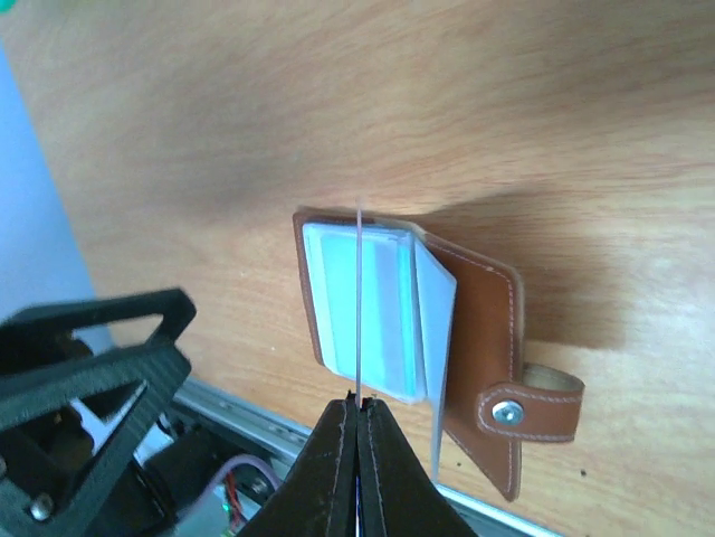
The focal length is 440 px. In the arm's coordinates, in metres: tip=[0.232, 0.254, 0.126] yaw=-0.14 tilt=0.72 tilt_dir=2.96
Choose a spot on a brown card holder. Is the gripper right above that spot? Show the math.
Brown card holder: pixel (505, 402)
Where the gripper would land: (503, 299)
Gap right in the picture ~ 0.013 m
Gap up in the picture ~ -0.025 m
Picture right, in the arm's axes = (cos(yaw), sin(yaw)) = (cos(-0.14), sin(-0.14)) = (0.990, -0.140)
Picture up, in the arm's axes = (-sin(yaw), cos(yaw)) = (0.140, 0.990)
Move = gap right * picture right + gap up * picture up = 0.013 * (0.990, -0.140) + (-0.025) * (0.140, 0.990) = (0.009, -0.027) m
New position = tip + move = (0.232, 0.254) + (0.009, -0.027) = (0.241, 0.227) m
Length of the move = sqrt(0.009**2 + (-0.027)**2) = 0.028 m
Lined up (within 0.02 m)? 0.028 >= 0.02, so no
